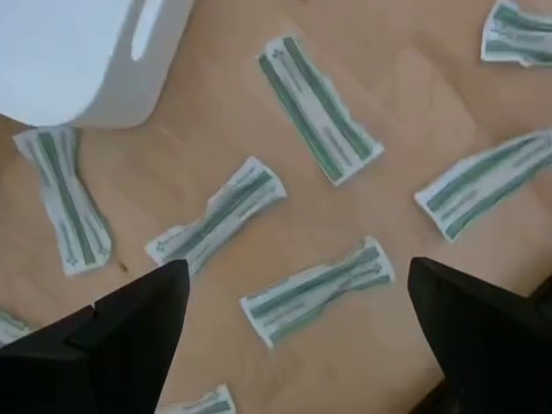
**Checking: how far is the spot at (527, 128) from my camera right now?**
21.8 centimetres

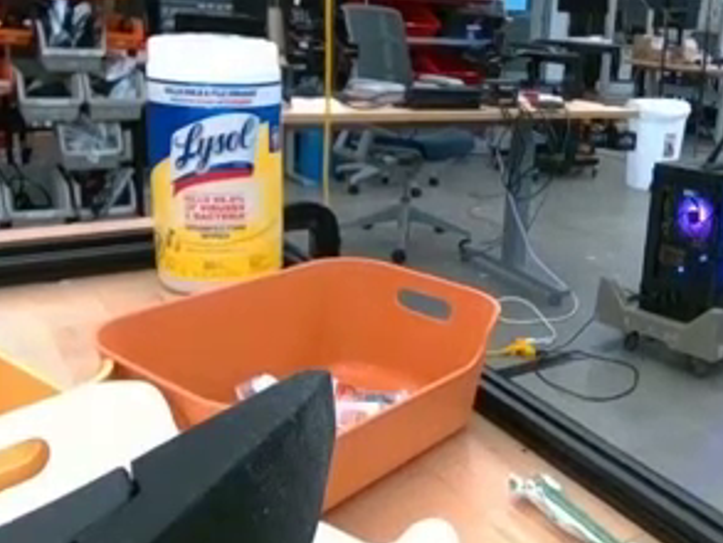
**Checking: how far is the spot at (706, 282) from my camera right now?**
233.6 centimetres

